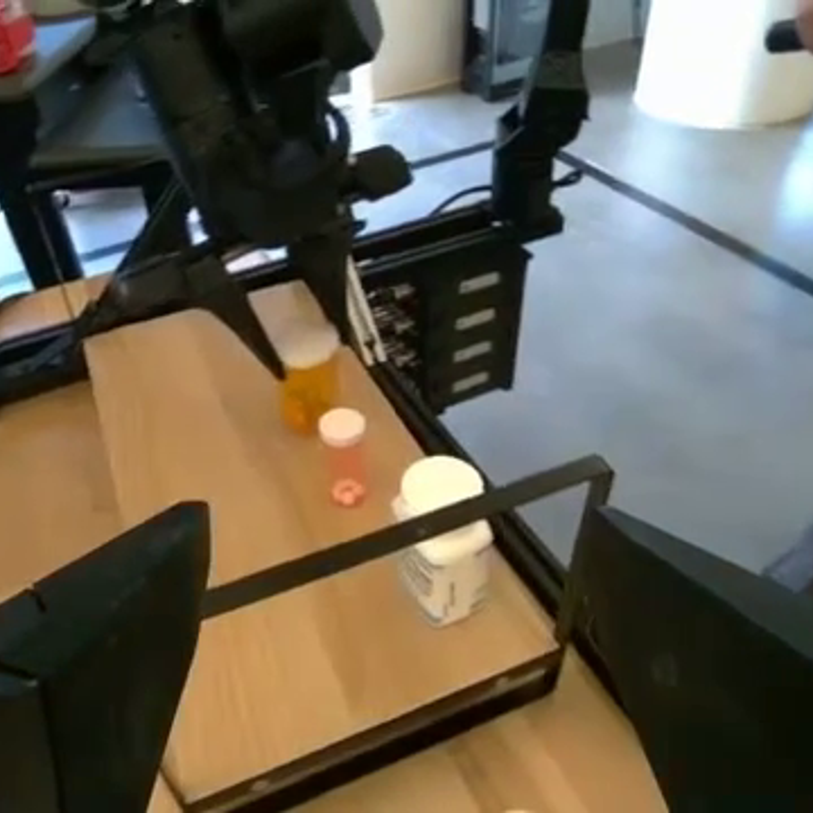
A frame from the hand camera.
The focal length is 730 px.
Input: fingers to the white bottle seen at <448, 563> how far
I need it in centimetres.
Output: approx. 25.4 centimetres
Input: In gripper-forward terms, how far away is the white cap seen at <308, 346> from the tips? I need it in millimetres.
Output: approx. 357 millimetres
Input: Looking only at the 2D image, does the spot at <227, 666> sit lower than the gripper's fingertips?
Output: yes
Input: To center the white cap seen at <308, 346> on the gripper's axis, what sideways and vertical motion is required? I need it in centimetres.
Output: 2.6 centimetres left; 6.4 centimetres down
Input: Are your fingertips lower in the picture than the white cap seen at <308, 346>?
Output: yes
